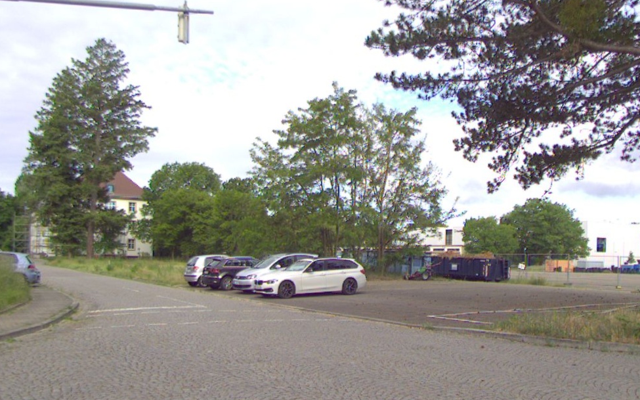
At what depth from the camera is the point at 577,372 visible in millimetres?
8366

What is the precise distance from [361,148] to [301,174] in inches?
173

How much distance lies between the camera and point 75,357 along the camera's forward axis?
344 inches

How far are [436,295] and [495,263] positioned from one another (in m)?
24.4

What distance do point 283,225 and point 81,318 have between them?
21.0m

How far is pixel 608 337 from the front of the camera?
11.8 m

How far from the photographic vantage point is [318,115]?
3569 cm

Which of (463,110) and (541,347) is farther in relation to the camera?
(463,110)

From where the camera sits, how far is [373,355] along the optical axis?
30.6 ft

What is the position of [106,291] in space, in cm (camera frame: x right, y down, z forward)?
(-739, 306, 2218)

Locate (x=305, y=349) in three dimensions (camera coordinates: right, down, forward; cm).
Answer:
(-22, 223, 988)

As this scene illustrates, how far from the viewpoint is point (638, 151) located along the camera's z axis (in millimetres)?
22355

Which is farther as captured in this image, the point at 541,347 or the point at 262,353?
the point at 541,347

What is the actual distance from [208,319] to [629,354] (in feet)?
26.8

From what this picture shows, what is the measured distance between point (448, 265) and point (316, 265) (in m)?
24.5

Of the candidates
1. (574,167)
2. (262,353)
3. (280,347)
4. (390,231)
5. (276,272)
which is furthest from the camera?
(390,231)

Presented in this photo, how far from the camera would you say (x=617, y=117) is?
19.9 meters

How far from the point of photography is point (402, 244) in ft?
125

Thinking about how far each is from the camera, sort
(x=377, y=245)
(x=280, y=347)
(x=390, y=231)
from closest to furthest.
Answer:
(x=280, y=347)
(x=390, y=231)
(x=377, y=245)

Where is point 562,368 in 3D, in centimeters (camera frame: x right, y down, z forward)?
(329, 219, 859)

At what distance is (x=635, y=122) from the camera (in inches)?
860

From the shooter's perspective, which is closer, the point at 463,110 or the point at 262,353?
the point at 262,353

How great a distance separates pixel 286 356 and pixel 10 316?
732 centimetres
